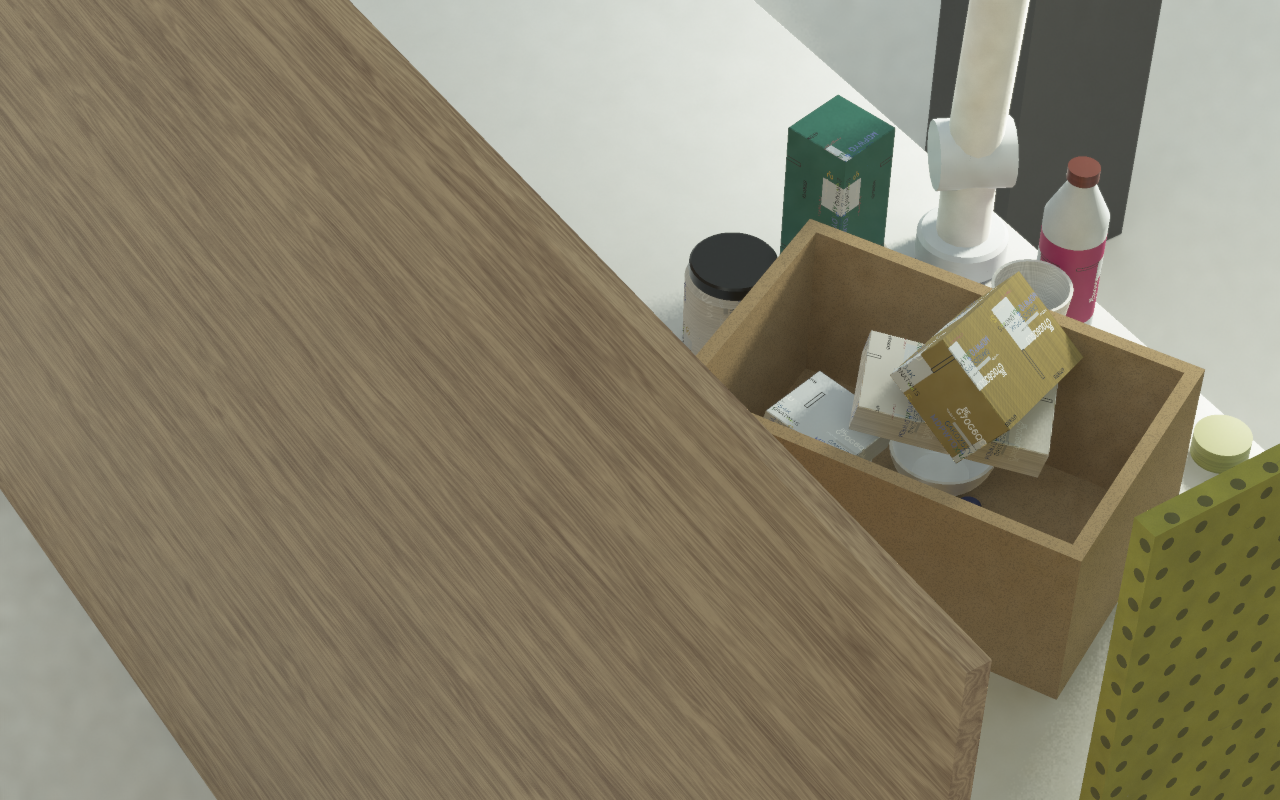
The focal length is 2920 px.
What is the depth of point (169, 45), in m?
2.621
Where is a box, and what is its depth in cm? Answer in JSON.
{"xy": [987, 367], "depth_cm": 242.5}
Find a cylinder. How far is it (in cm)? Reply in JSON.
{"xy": [1220, 443], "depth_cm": 263.2}
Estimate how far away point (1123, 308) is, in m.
4.213
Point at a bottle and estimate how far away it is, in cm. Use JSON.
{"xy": [1077, 234], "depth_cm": 267.4}
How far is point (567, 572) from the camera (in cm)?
228.7
